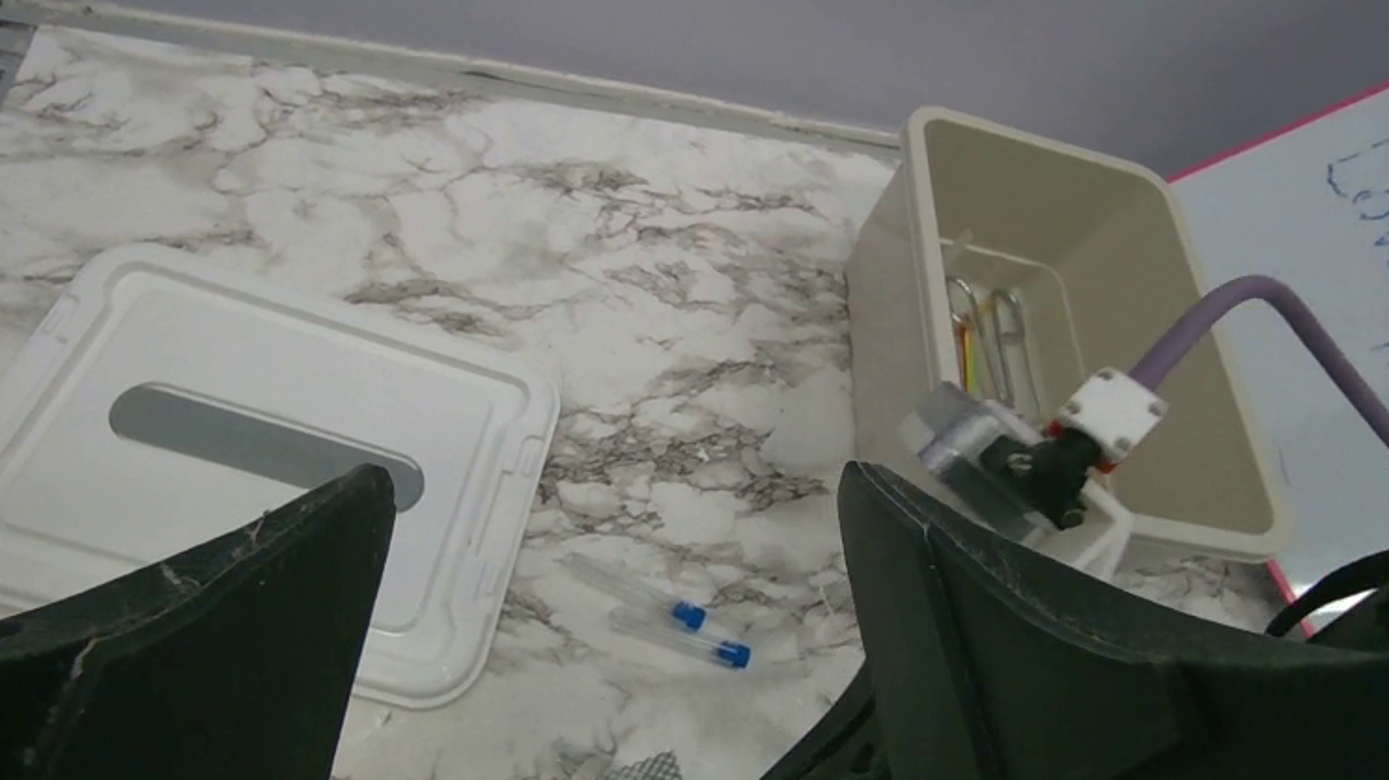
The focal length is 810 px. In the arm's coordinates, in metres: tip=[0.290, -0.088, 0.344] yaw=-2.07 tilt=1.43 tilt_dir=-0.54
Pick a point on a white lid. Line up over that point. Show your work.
White lid: at (182, 361)
Where the gripper would land: (470, 739)
Gap right in the image ≈ -0.184 m
Gap up in the image ≈ 0.190 m
Image right, in the arm's axes = (cos(yaw), sin(yaw)) = (cos(-2.07), sin(-2.07)) = (-0.479, -0.878)
Image up, in the arm's axes = (-sin(yaw), cos(yaw)) = (0.878, -0.479)
Move = gap right * image right + gap up * image up = -0.184 * (-0.479, -0.878) + 0.190 * (0.878, -0.479) = (0.255, 0.071) m
Target = tip + move = (0.290, -0.088) + (0.255, 0.071) = (0.545, -0.017) m
Length of the move = sqrt(0.255^2 + 0.071^2) = 0.265 m
Already lined up (within 0.02 m)? 0.265 >= 0.02, so no
